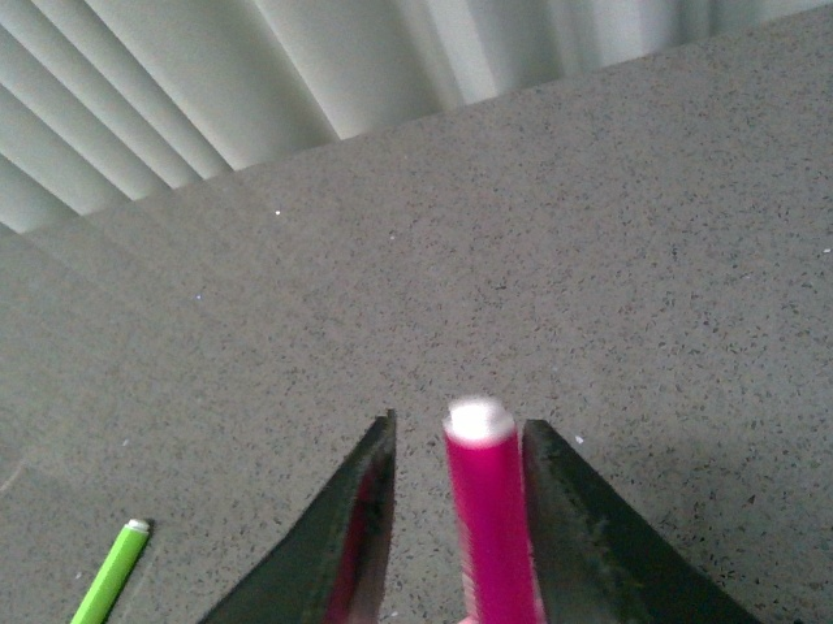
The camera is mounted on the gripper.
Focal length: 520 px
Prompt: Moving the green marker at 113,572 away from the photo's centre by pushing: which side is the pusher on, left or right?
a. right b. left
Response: a.

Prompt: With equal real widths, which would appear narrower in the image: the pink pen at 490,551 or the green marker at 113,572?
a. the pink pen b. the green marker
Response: b.

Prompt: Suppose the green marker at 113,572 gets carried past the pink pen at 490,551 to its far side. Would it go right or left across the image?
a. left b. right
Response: b.

